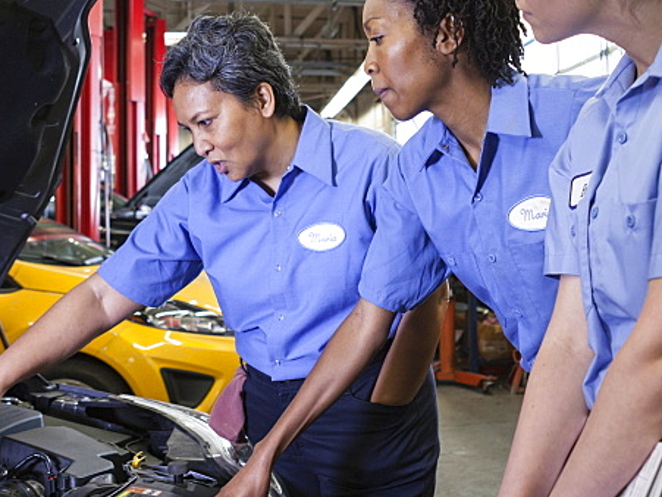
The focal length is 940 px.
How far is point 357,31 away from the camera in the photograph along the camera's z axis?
47.3 feet

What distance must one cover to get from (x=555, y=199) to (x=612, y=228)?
0.66 ft

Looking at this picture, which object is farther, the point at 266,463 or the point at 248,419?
the point at 248,419

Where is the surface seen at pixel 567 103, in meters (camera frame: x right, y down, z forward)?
(0.39, -0.24, 1.49)

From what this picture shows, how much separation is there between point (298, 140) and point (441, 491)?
2485 millimetres

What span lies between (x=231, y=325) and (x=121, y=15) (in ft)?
23.1

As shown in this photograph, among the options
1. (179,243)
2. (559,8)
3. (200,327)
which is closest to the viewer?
(559,8)

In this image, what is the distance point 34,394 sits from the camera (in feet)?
7.52

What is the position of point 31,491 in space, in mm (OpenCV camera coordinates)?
(-502, 409, 1719)

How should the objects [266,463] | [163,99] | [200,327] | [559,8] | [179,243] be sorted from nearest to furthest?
[559,8]
[266,463]
[179,243]
[200,327]
[163,99]

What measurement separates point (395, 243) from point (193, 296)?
2.76m

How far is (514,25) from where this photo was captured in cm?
162

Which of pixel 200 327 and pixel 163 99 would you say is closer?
pixel 200 327

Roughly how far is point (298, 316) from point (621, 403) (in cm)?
115

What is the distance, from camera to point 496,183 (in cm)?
151

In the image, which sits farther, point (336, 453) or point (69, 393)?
point (69, 393)

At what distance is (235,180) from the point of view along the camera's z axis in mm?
1995

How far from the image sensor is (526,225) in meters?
1.46

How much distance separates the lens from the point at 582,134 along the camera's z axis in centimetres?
106

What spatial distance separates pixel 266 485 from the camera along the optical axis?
1.64 meters

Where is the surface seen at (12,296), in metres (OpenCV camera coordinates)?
(-1.38, 0.20, 4.38)

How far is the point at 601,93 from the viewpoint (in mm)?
1057

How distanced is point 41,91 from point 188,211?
38 cm
